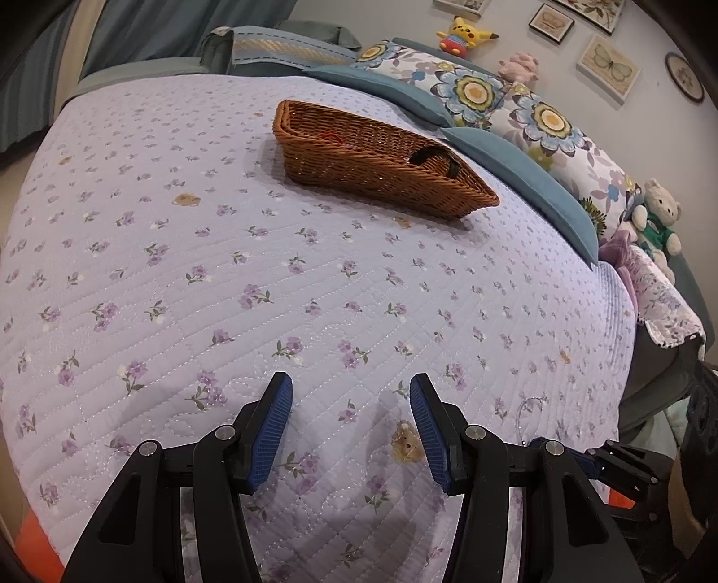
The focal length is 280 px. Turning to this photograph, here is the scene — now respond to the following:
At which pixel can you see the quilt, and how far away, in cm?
[269, 269], 16.9 cm

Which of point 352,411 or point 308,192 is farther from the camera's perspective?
point 308,192

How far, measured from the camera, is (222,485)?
0.175ft

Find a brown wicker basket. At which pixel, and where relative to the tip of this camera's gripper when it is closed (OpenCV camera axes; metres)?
[382, 157], offset (0.028, -0.179, 0.108)

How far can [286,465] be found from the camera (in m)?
0.099

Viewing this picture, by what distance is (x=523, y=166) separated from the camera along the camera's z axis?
2.160ft

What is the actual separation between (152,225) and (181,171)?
9.0 centimetres

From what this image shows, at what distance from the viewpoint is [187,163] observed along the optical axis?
8.40 inches

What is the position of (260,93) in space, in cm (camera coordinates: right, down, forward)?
(-22.8, -52.3, 50.1)

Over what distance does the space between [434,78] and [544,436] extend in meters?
1.225

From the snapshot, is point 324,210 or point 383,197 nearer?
point 324,210

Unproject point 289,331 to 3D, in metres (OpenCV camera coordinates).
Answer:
(-0.034, 0.013, 0.147)

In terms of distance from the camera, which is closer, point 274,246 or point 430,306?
point 274,246

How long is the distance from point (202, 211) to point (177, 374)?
131 mm

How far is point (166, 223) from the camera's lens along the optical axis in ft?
0.515

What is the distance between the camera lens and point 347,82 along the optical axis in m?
0.801

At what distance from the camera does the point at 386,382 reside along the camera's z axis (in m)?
0.148

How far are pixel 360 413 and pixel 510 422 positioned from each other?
0.358ft

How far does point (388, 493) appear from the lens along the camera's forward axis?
105 mm

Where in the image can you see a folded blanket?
(278, 45)
